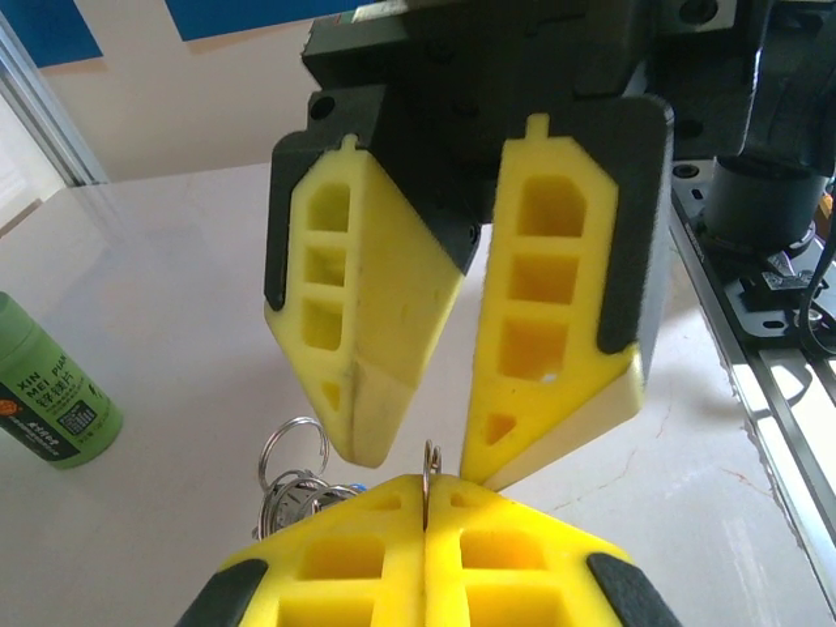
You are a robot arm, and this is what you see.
> How far away from the fingertips is the green cylindrical bottle near column 54, row 408? [inches]
11.4 in
